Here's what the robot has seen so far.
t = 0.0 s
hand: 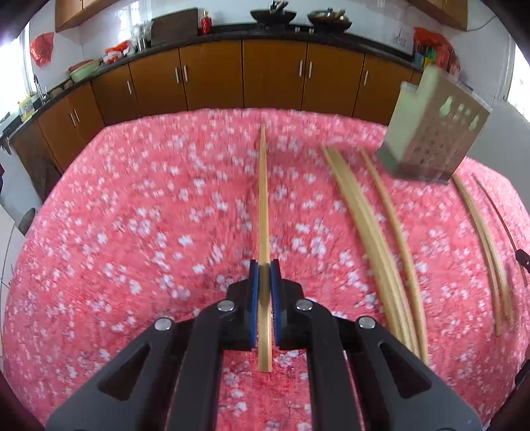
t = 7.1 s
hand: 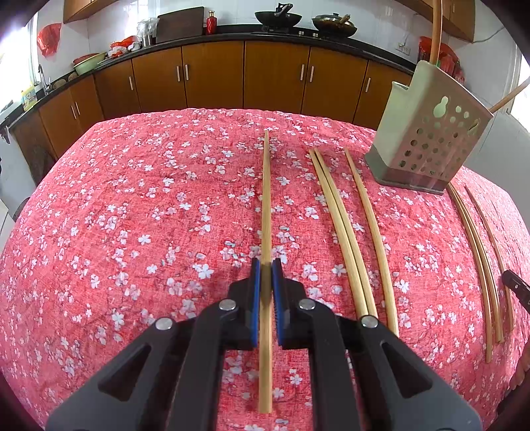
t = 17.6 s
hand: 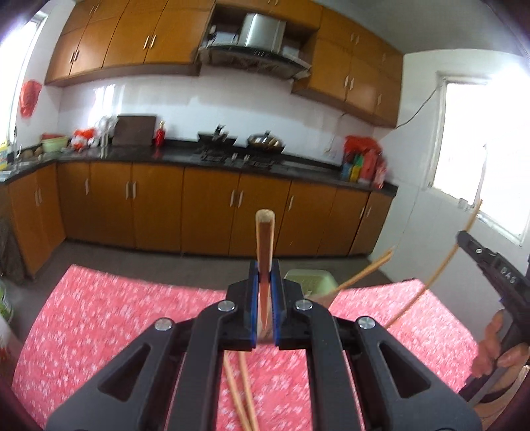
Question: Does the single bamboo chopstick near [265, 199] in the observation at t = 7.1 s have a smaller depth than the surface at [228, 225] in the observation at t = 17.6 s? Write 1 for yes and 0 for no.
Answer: 1

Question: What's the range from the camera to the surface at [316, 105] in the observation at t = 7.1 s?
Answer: 111.6 cm

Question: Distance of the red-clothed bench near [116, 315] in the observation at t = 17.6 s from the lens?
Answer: 29.2 cm

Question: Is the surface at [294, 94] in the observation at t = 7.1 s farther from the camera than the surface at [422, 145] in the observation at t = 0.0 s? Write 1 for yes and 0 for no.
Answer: 1

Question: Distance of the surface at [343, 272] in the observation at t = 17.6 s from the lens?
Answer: 169.6 cm

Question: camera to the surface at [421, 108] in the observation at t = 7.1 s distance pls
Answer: 11.7 cm

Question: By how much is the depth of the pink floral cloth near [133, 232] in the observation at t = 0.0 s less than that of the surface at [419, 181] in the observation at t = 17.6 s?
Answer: 129.3 cm

